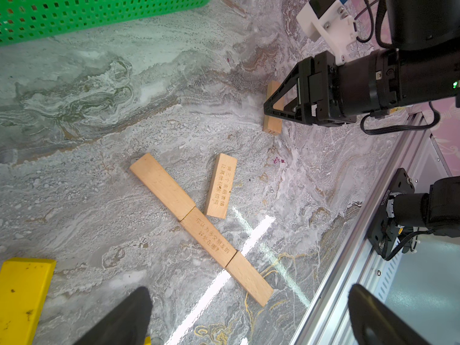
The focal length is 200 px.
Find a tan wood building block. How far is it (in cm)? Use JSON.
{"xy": [225, 167], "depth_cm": 25.9}
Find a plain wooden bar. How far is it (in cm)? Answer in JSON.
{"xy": [148, 170], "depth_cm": 21.6}
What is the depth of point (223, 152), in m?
0.28
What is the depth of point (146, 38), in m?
0.24
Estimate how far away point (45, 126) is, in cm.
19.2
